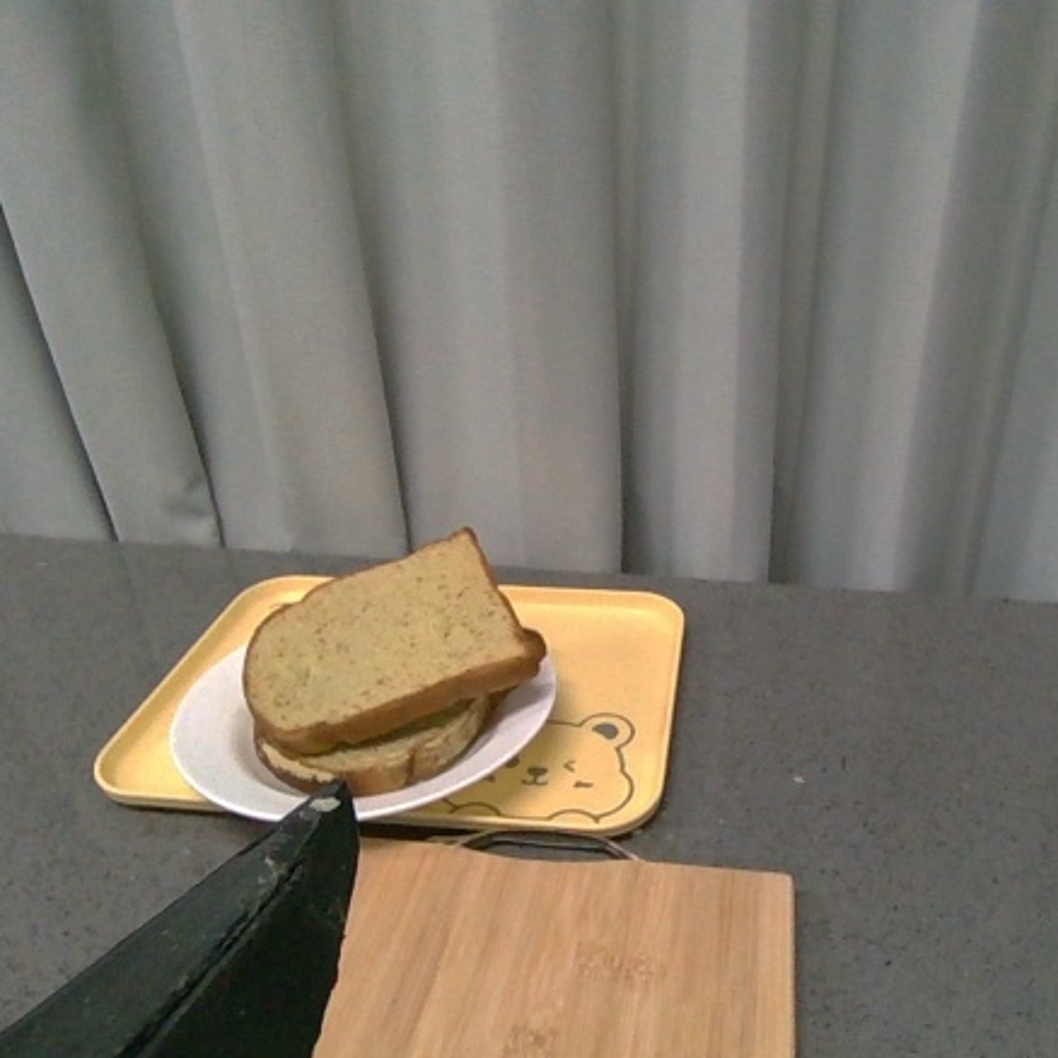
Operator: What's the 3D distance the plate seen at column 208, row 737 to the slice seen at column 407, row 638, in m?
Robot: 0.126
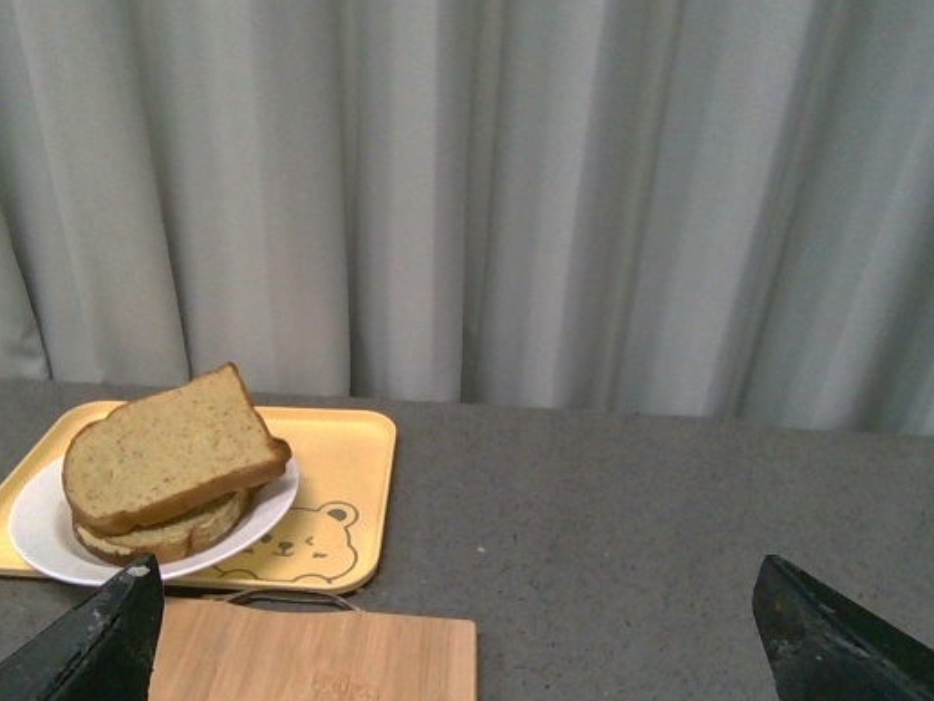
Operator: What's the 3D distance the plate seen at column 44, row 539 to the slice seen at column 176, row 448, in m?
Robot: 0.112
